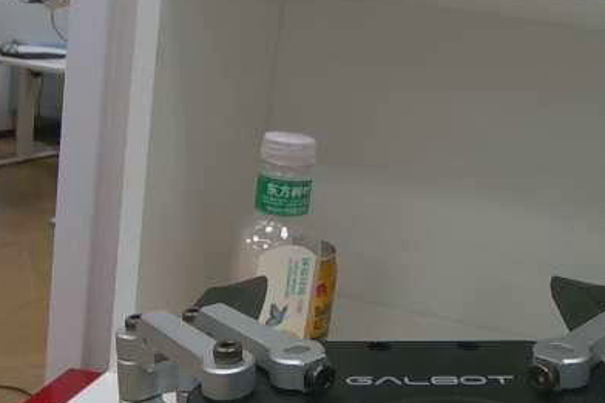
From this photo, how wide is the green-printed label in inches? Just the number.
1

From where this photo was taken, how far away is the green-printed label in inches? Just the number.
18

